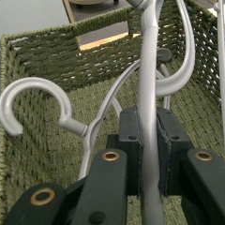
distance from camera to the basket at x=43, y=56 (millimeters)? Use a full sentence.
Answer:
The camera is separated from the basket at x=43, y=56 by 301 millimeters.
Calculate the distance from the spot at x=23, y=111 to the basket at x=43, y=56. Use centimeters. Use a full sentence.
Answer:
The estimated distance from the basket at x=43, y=56 to the spot at x=23, y=111 is 9.8 centimeters.
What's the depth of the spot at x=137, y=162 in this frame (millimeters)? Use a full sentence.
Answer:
From the lens, the spot at x=137, y=162 is about 79 millimeters away.
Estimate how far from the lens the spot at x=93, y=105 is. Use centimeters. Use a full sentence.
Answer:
The spot at x=93, y=105 is at a depth of 32.6 centimeters.
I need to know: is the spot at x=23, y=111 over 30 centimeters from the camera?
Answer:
No
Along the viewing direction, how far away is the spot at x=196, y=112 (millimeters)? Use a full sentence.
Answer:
From the lens, the spot at x=196, y=112 is about 289 millimeters away.
